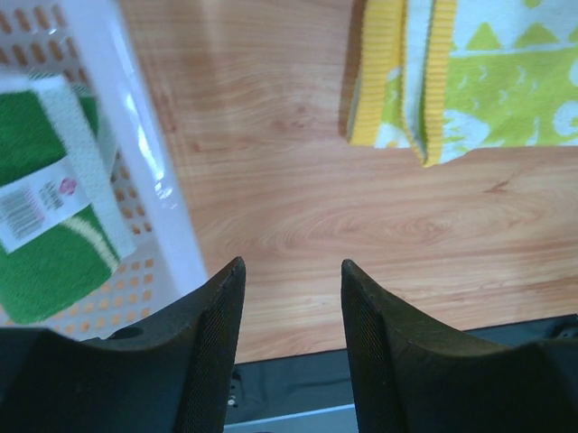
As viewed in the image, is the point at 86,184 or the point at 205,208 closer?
the point at 86,184

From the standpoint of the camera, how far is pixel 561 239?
36.6 centimetres

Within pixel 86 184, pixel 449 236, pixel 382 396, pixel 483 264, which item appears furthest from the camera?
pixel 483 264

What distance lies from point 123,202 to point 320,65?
16.8cm

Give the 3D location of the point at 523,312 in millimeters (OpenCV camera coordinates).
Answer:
(282, 116, 431)

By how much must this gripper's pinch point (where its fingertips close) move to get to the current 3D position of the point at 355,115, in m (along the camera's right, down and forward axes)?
(0.041, -0.089, 0.085)

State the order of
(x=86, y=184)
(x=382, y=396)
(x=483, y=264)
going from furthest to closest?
1. (x=483, y=264)
2. (x=86, y=184)
3. (x=382, y=396)

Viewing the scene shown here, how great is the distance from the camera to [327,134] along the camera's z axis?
0.257 metres

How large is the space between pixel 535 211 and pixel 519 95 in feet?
0.465

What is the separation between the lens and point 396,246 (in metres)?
0.332

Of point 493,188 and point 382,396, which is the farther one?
point 493,188

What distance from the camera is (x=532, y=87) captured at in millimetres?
246

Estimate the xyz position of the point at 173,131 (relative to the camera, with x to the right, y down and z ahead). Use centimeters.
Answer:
(-8.2, -5.9, 23.7)

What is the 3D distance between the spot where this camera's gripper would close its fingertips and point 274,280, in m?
0.186

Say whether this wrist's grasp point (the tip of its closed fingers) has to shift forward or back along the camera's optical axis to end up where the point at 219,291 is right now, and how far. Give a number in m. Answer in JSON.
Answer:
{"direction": "back", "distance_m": 0.045}

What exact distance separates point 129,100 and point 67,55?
0.127 feet

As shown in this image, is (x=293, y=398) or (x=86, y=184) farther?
(x=293, y=398)

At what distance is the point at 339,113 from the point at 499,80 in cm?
11.0

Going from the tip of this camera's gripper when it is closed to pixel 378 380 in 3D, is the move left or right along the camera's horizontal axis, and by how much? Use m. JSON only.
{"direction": "right", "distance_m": 0.020}

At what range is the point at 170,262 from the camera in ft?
0.962

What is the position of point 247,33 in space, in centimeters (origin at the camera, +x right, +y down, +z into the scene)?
(-2.9, -11.2, 21.1)

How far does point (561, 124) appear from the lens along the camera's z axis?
26.4cm

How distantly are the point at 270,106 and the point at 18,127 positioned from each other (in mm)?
140

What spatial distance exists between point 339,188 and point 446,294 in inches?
7.78

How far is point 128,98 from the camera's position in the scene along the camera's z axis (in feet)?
0.715

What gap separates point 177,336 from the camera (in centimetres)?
7.1

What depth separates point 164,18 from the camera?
0.200 m
